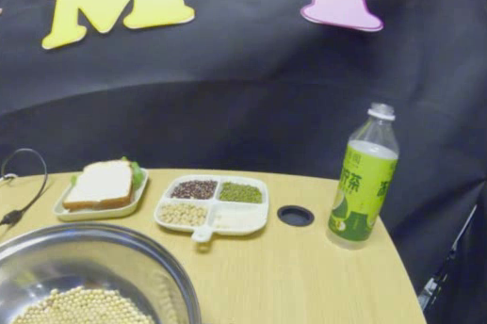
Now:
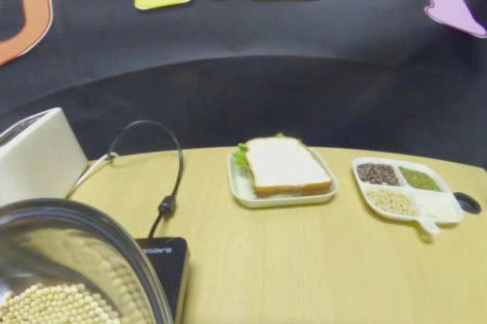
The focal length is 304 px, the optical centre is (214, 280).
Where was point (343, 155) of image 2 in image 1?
[172, 174]
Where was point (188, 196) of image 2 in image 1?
[34, 211]
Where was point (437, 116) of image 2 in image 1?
[316, 130]
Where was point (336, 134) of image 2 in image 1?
[203, 156]
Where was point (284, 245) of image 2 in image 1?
hidden
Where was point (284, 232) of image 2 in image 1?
hidden
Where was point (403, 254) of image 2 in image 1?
hidden
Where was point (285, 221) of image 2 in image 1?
hidden
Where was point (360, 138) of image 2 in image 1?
[227, 160]
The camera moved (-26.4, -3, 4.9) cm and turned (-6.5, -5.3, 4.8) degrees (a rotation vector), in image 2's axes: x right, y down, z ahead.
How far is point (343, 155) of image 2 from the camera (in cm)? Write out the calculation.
In image 1: (172, 174)
Lens distortion: too large to triangulate
Estimated depth ≈ 46.4 cm
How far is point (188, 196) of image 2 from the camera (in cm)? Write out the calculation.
In image 1: (34, 211)
Lens distortion: too large to triangulate
Estimated depth ≈ 43.6 cm
